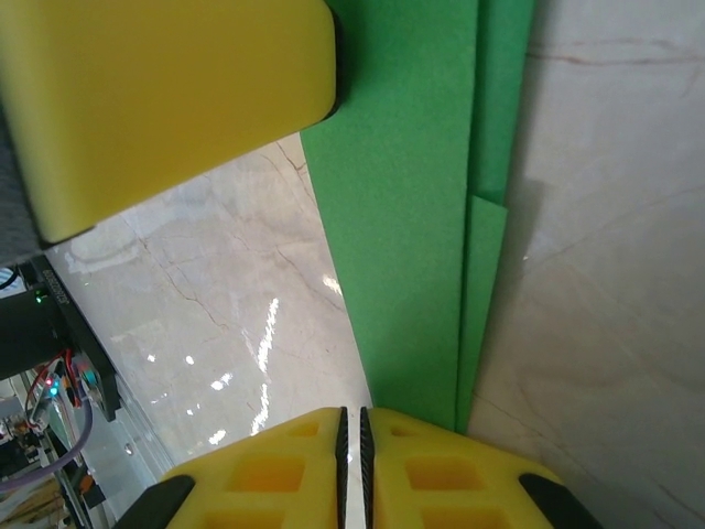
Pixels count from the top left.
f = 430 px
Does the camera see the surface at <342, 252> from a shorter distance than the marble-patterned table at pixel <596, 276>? no
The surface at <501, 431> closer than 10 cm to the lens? yes
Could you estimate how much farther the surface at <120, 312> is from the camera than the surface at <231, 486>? 17.5 cm
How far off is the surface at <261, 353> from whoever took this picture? 12.7 cm
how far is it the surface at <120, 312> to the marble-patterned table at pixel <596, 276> 24.4 cm
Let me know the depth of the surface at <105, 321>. 27.7 cm
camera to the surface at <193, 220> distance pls 13.1 cm
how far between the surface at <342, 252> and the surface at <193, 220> 6.8 cm
